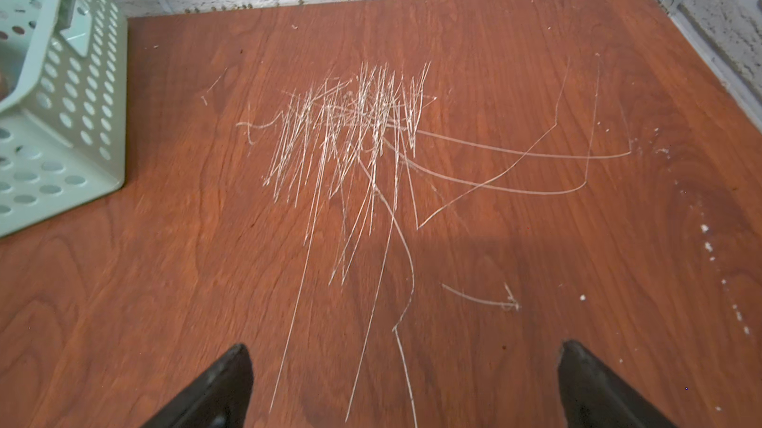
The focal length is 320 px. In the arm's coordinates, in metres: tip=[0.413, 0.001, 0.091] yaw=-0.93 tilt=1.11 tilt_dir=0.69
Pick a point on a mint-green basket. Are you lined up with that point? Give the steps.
Mint-green basket: at (47, 140)
Where the gripper would land if lowered straight down: (426, 394)
Gap right in the image ≈ -0.217 m
Gap up in the image ≈ 0.111 m
Image right, in the arm's axes = (cos(yaw), sin(yaw)) = (cos(-0.93), sin(-0.93)) = (0.598, -0.802)
Image up, in the arm's axes = (-sin(yaw), cos(yaw)) = (0.802, 0.598)
Move = gap right * image right + gap up * image up = -0.217 * (0.598, -0.802) + 0.111 * (0.802, 0.598) = (-0.041, 0.240) m
New position = tip + move = (0.413, 0.001) + (-0.041, 0.240) = (0.372, 0.241) m
Length of the move = sqrt((-0.041)^2 + 0.240^2) = 0.243 m
Lined up (within 0.02 m)? 0.243 >= 0.02, so no
